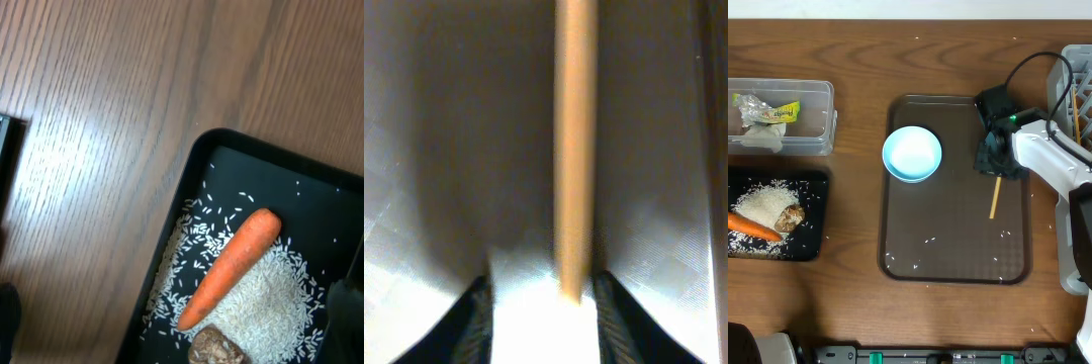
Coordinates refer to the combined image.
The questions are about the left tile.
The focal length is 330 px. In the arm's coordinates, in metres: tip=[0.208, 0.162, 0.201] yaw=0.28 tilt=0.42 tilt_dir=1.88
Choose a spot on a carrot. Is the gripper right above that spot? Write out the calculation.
Carrot: at (227, 268)
Spot straight below the gripper: (176, 212)
Gap right in the image: about 0.045 m
Gap up in the image: about -0.046 m
Image right, in the arm's axes = (cos(yaw), sin(yaw)) = (cos(0.28), sin(0.28)) = (0.961, 0.276)
Image up, in the arm's axes = (-sin(yaw), cos(yaw)) = (-0.276, 0.961)
Move = gap right * image right + gap up * image up = 0.045 * (0.961, 0.276) + (-0.046) * (-0.276, 0.961) = (0.056, -0.032) m
New position = tip + move = (0.208, 0.162) + (0.056, -0.032) = (0.264, 0.130) m
Length of the move = sqrt(0.056^2 + (-0.032)^2) = 0.064 m
Lined up (within 0.02 m)? 0.064 >= 0.02, so no
